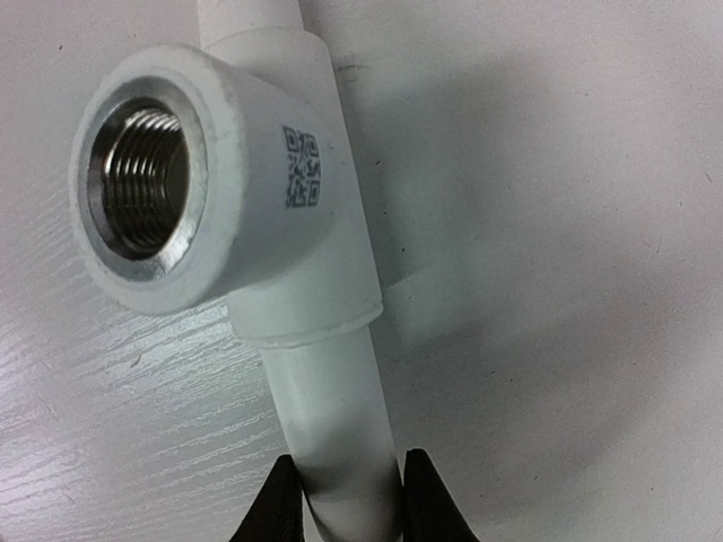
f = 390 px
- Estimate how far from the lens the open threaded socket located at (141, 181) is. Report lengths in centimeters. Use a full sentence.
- The camera is separated from the open threaded socket located at (141, 181) by 5.6 cm.
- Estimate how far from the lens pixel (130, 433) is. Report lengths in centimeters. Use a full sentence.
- The camera is separated from pixel (130, 433) by 10.3 cm.
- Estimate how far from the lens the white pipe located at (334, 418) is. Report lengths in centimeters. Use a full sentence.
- The camera is separated from the white pipe located at (334, 418) by 8.0 cm.
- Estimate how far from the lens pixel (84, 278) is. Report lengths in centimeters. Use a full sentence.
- The camera is separated from pixel (84, 278) by 9.8 cm.
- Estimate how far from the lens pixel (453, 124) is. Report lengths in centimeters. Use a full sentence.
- The camera is separated from pixel (453, 124) by 10.1 cm.
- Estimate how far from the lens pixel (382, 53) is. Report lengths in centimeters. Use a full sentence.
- The camera is separated from pixel (382, 53) by 9.8 cm.
